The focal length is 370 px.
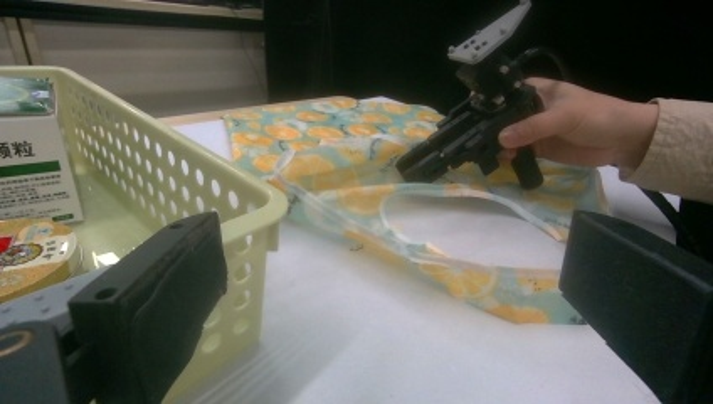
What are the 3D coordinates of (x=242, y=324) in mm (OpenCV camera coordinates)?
(-52, 57, 168)

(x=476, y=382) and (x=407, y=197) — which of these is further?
(x=407, y=197)

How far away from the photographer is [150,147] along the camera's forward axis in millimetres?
217

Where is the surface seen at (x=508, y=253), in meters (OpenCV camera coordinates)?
(0.120, 0.041, 0.284)

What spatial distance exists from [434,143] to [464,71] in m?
0.072

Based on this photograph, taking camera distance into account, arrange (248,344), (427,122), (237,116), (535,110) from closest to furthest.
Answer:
1. (248,344)
2. (535,110)
3. (237,116)
4. (427,122)

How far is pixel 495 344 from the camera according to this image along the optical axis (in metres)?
0.202

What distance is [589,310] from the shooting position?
0.275ft

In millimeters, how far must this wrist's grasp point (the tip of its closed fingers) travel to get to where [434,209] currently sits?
226

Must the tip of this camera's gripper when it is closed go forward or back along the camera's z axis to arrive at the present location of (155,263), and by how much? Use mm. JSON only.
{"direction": "back", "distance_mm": 48}

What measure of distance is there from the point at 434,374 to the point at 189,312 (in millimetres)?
143

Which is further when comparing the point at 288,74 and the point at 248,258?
the point at 288,74

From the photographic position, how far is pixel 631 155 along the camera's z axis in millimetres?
323

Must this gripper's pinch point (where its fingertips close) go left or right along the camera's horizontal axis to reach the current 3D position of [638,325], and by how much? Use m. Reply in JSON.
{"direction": "right", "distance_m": 0.045}

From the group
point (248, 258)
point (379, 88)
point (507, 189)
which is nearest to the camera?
point (248, 258)

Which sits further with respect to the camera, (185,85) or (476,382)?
(185,85)

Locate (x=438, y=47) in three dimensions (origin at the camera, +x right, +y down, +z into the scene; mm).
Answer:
(233, -430, 1018)

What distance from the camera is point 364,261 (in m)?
0.252

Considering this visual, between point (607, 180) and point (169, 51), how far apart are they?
1484 mm

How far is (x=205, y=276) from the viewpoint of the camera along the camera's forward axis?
81 millimetres

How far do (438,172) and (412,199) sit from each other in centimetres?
3.7

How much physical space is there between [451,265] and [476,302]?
0.090 feet

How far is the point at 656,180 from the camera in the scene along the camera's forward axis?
1.054 ft

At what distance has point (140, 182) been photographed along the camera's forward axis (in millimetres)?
240

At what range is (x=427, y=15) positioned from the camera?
1.023 m

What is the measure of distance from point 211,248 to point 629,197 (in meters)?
0.491

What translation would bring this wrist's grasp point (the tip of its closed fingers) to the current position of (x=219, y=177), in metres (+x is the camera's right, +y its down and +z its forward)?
(-0.076, -0.018, 0.064)
